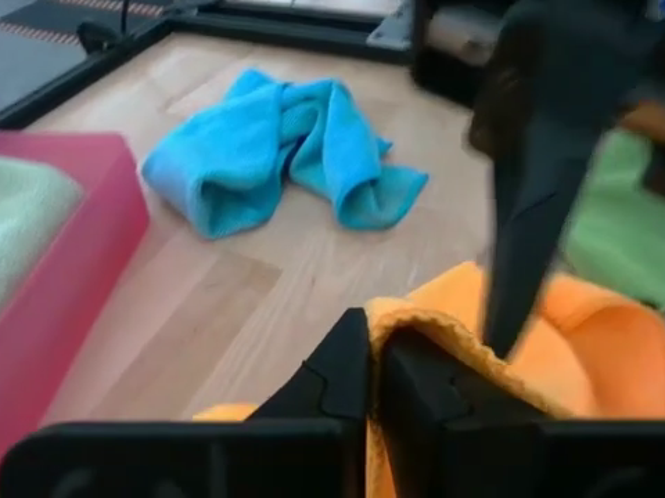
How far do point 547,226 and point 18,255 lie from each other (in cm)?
28.5

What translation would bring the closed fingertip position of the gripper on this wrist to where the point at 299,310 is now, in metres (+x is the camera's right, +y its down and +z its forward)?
(-0.030, 0.018, 0.170)

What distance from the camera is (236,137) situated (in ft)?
1.148

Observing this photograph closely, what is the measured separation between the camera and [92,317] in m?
0.282

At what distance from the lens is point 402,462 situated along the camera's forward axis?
0.079 meters

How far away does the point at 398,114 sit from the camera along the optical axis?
415 millimetres

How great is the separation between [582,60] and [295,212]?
0.837ft

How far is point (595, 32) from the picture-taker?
9.7 cm

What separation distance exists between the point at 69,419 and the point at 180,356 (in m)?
0.067

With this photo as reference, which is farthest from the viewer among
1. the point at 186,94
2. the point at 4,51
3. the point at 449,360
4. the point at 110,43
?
the point at 4,51

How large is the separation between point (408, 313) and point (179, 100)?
44.8 cm

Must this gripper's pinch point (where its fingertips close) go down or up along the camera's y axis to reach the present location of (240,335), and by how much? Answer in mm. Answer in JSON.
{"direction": "down", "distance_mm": 32}

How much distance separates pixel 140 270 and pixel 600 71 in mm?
294

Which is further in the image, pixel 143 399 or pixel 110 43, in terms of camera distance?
pixel 110 43

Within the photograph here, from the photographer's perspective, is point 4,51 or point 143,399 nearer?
point 143,399

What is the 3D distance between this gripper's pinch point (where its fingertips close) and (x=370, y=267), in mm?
188

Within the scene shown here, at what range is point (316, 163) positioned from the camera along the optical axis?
1.136 ft

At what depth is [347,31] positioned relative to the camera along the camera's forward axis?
20.23 inches

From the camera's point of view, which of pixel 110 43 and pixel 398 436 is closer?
pixel 398 436

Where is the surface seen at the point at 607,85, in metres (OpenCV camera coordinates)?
(0.060, -0.036, 0.098)

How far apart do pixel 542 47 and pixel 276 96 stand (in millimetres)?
279

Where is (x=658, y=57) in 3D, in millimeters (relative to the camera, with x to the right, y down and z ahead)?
(80, -47, 110)

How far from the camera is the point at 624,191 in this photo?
10.67 inches

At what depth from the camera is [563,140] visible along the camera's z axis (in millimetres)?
102

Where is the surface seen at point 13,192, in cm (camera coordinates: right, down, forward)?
(-20.5, -3.6, 28.3)

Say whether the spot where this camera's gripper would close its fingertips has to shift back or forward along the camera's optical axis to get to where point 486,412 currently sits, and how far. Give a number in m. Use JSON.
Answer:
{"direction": "back", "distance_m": 0.050}

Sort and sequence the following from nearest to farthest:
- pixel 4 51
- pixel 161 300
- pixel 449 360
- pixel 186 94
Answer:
pixel 449 360 < pixel 161 300 < pixel 186 94 < pixel 4 51
